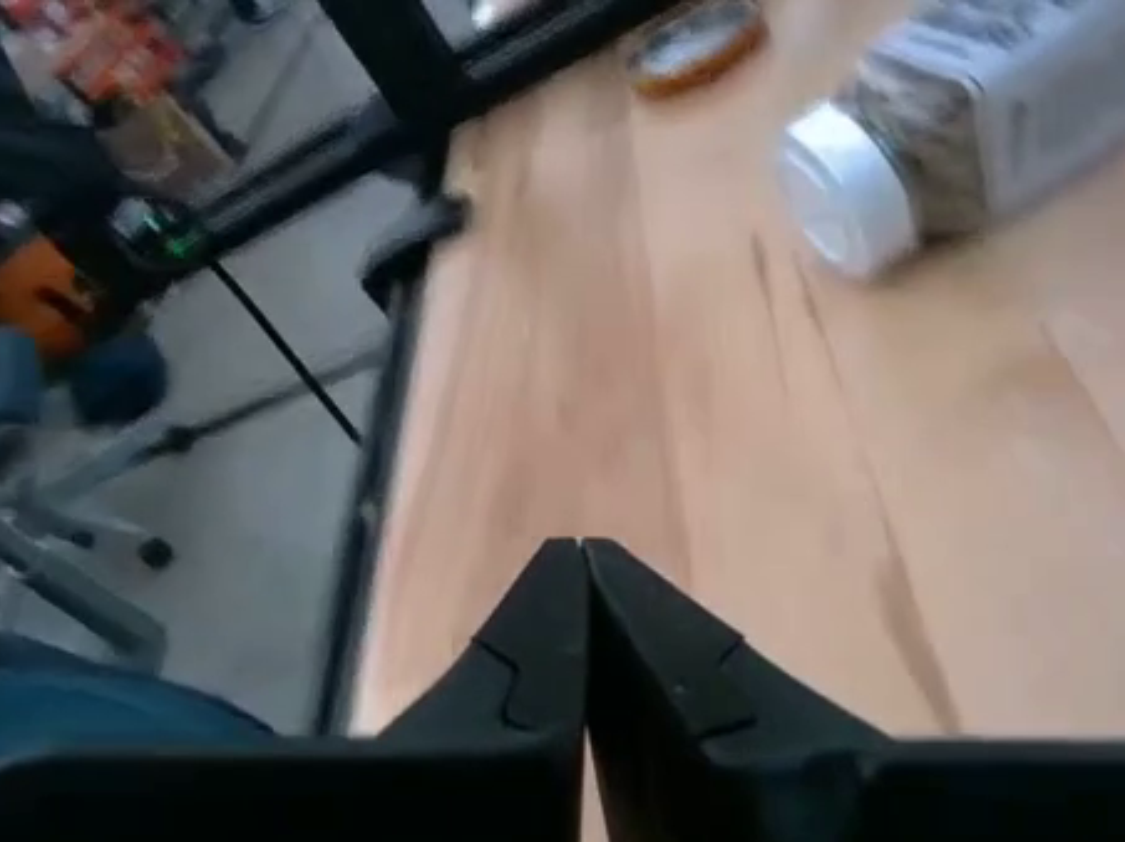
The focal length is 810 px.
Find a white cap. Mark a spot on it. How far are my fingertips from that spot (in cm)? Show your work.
Where the fingertips would meet: at (584, 580), depth ≈ 10.9 cm
White cap: at (845, 190), depth ≈ 19.3 cm
Ahead = object depth - fingertip depth = 19.3 - 10.9 = 8.4 cm
Right of the fingertips ≈ 7.1 cm
Down from the fingertips ≈ -7.9 cm
Straight-line distance = √(ahead² + right² + down²) = √(8.4² + 7.1² + (-7.9)²) = 13.5 cm
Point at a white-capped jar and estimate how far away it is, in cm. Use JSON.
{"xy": [1004, 88], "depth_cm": 17.8}
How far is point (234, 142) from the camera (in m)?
3.48
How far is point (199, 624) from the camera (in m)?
1.59
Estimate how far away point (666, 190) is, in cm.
29.3
